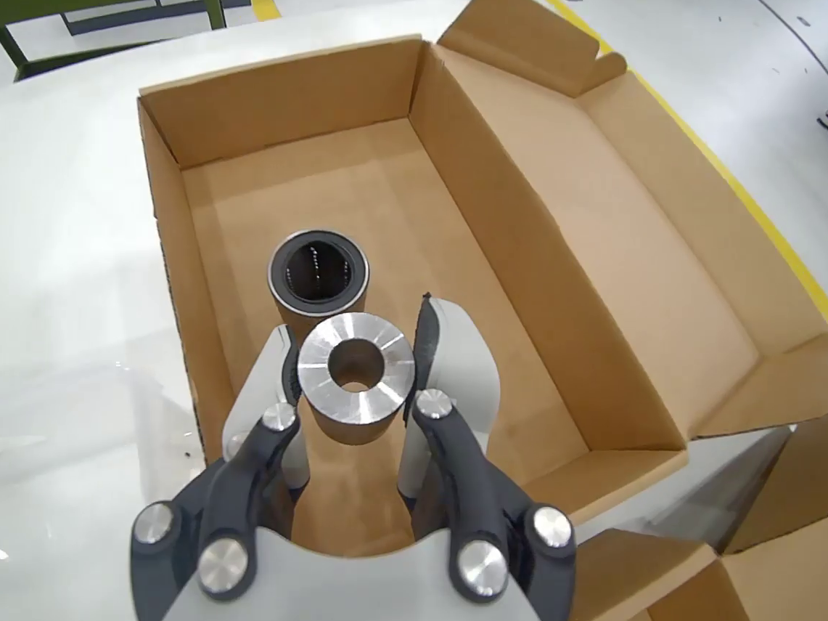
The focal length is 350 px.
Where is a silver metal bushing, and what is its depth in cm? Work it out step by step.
Location: (355, 404)
Endpoints: (307, 401), (410, 349)
Apparent span = √((410 − 307)² + (401 − 349)²) = 115 px
Physical span ≈ 3.6 cm
Depth = focal length × physical span ÷ apparent span = 350 × 3.6 ÷ 115 = 11.0 cm
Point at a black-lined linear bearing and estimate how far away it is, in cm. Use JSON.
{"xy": [316, 277], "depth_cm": 19.2}
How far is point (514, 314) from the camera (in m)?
0.242
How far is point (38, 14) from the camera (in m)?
0.625
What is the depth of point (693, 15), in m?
1.475
